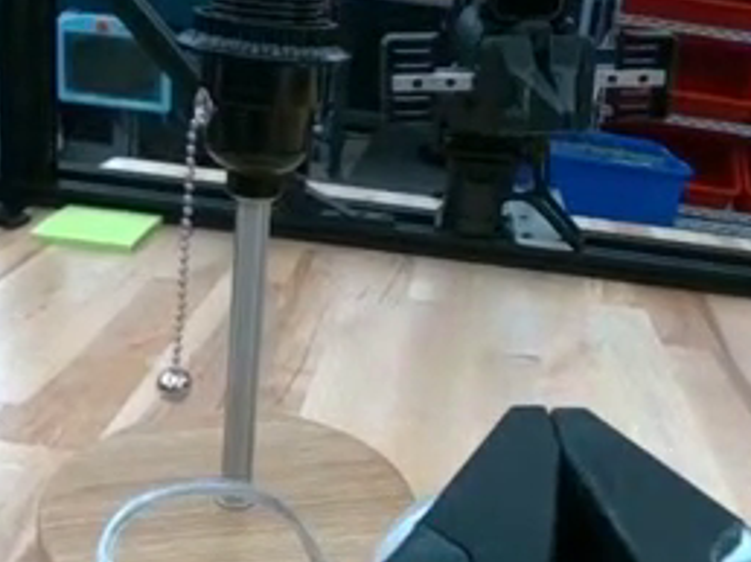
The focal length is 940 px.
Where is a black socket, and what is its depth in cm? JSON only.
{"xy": [260, 39], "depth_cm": 27.3}
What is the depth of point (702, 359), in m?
0.619
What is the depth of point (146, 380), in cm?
49.9
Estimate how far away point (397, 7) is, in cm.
261.5
